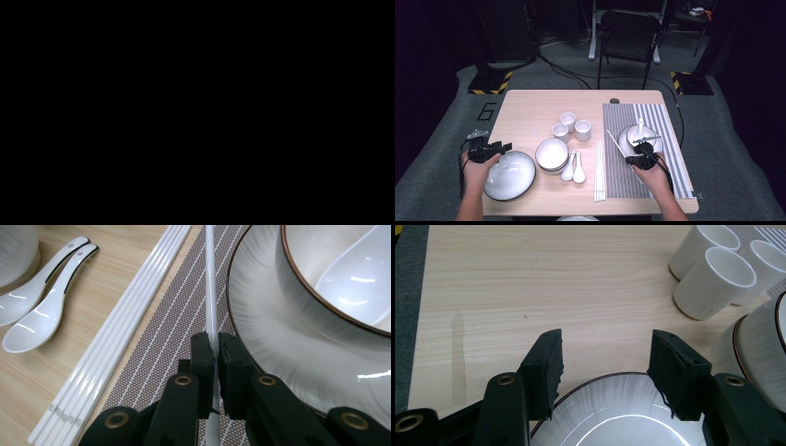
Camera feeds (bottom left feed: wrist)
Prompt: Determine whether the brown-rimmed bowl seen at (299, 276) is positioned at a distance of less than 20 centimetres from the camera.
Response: yes

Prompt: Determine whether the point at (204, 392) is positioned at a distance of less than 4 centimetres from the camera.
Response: no

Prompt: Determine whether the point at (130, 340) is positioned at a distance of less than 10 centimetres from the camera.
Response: no

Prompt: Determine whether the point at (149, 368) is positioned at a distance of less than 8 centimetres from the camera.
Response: no

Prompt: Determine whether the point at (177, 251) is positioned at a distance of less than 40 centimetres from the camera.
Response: yes

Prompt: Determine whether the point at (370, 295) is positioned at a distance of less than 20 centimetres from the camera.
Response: yes

